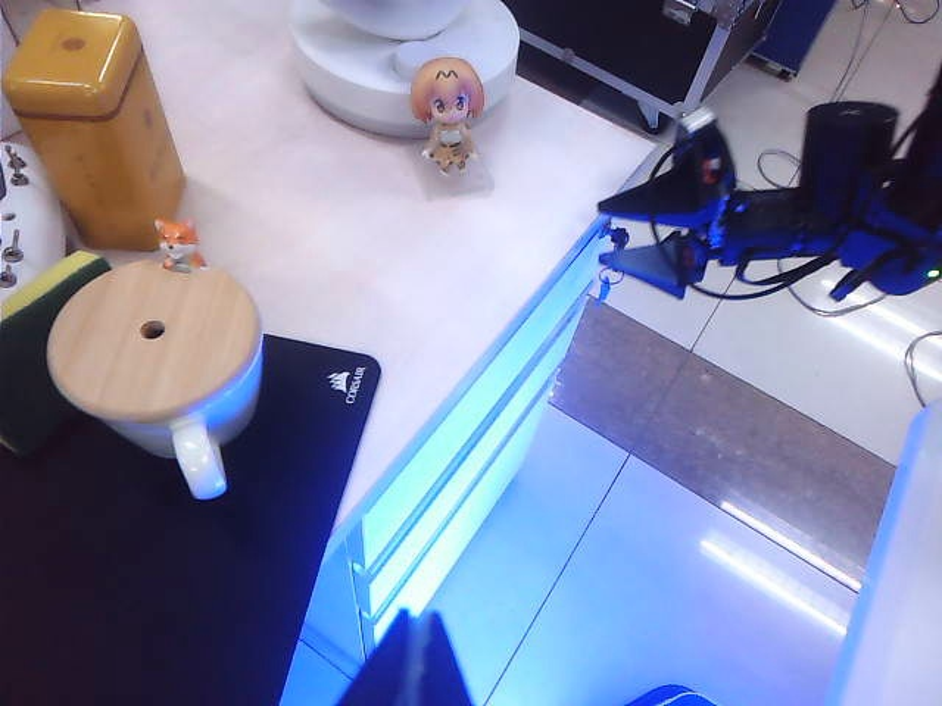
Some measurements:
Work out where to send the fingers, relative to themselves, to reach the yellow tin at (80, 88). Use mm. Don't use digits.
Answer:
left by two hundred twenty-four millimetres / up by twenty-seven millimetres / forward by three hundred forty-one millimetres
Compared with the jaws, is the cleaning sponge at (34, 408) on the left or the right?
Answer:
left
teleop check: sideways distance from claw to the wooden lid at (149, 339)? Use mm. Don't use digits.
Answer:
left by one hundred seventy-one millimetres
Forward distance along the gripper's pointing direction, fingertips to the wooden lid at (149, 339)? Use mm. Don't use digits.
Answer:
two hundred fifty-one millimetres
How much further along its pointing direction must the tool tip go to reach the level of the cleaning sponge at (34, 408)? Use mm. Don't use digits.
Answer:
two hundred fifty millimetres
